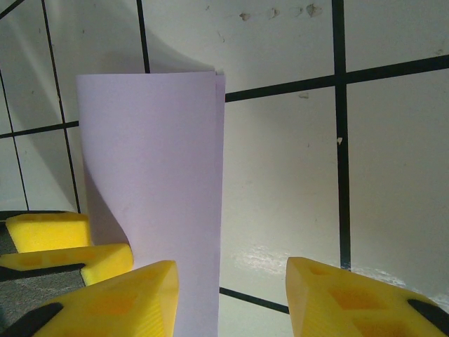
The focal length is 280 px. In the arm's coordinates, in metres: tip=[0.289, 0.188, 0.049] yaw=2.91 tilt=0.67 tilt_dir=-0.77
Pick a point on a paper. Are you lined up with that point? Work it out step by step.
Paper: pixel (177, 110)
Going straight down, the gripper lands at: (278, 236)
Offset right in the picture ≈ -0.055 m
Offset up in the picture ≈ 0.059 m
Picture right, in the arm's axes = (cos(yaw), sin(yaw)) = (cos(2.91), sin(2.91)) = (-0.973, 0.230)
Picture up, in the arm's axes = (-sin(yaw), cos(yaw)) = (-0.230, -0.973)
Move = offset right × picture right + offset up × picture up = -0.055 × (-0.973, 0.230) + 0.059 × (-0.230, -0.973) = (0.040, -0.070) m
Target = tip + move = (0.289, 0.188) + (0.040, -0.070) = (0.329, 0.118) m
Length of the move = √(0.040² + (-0.070)²) = 0.081 m
Lined up (within 0.02 m)? 0.081 ≥ 0.02, so no
